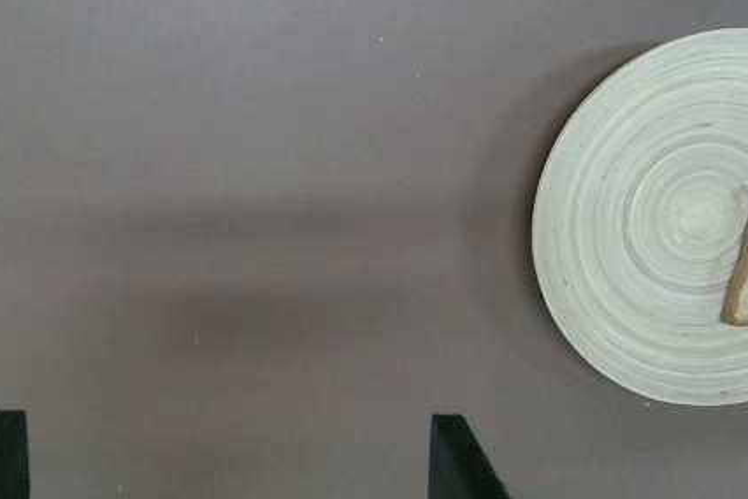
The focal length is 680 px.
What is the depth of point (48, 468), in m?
0.58
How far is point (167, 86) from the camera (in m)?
0.53
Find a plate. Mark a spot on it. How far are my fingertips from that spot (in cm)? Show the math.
Where the fingertips would meet: at (233, 426), depth ≈ 16.4 cm
Plate: at (717, 113), depth ≈ 52.2 cm
Forward = object depth - fingertip depth = 52.2 - 16.4 = 35.8 cm
Right of the fingertips ≈ 35.2 cm
Down from the fingertips ≈ -10.5 cm
Total distance = √(forward² + right² + down²) = √(35.8² + 35.2² + (-10.5)²) = 51.3 cm
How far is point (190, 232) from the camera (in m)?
0.55
